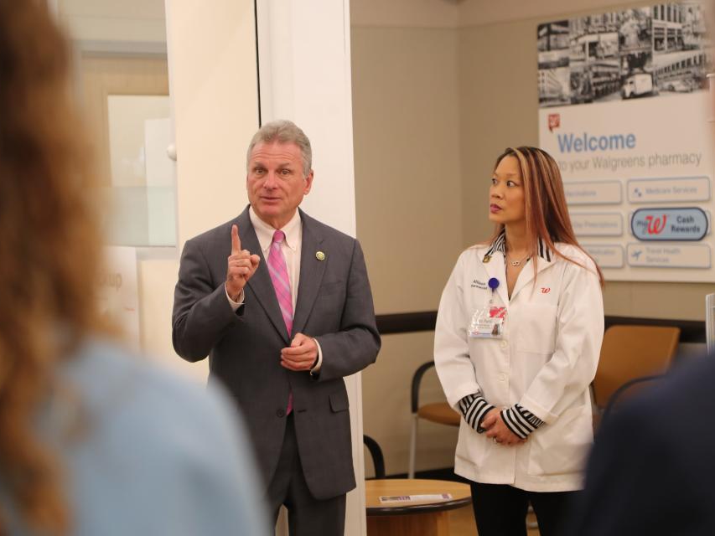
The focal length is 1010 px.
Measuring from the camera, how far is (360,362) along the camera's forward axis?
3.32 metres

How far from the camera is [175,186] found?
3.91 meters

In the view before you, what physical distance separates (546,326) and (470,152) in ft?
13.3

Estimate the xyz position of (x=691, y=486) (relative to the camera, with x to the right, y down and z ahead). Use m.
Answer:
(0.25, 0.17, 0.77)

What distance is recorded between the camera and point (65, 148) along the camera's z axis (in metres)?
0.78

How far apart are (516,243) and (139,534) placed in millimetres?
3213

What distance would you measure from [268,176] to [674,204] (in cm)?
382

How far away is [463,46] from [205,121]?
406 cm

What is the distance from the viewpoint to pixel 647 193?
648 cm

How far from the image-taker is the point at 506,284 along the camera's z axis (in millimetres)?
3757

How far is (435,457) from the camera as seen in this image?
731cm

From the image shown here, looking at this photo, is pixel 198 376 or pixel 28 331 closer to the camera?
pixel 28 331

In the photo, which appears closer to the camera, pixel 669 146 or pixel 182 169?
pixel 182 169

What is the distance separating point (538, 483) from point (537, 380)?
363 mm

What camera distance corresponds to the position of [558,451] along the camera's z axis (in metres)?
3.56

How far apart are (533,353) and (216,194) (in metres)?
1.35

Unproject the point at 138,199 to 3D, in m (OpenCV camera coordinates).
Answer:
(-0.86, -0.27, 3.94)

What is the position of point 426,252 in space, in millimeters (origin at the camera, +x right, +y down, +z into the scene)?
(508, -115, 7427)

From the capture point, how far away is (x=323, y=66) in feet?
12.6

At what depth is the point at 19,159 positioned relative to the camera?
76cm

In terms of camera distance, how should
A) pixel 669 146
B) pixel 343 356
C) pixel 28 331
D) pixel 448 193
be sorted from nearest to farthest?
pixel 28 331
pixel 343 356
pixel 669 146
pixel 448 193

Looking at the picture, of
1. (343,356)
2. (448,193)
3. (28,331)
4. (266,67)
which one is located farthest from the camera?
(448,193)

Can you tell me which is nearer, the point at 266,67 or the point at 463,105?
the point at 266,67
